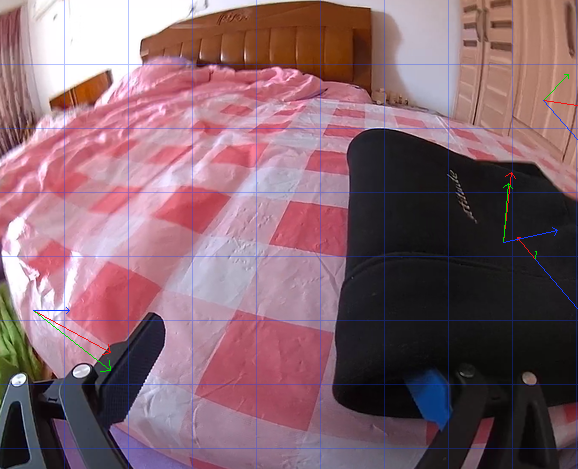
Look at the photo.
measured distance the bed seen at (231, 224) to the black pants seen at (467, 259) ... 6.4 in
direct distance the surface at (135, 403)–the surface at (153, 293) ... 2.9 in
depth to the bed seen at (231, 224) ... 8.0 in
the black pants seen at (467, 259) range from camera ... 4.0 in
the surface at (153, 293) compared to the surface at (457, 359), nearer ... the surface at (457, 359)
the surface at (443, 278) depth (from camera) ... 3.6 in
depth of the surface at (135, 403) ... 3.8 in
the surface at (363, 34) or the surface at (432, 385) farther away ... the surface at (363, 34)
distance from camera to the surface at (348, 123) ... 15.3 in
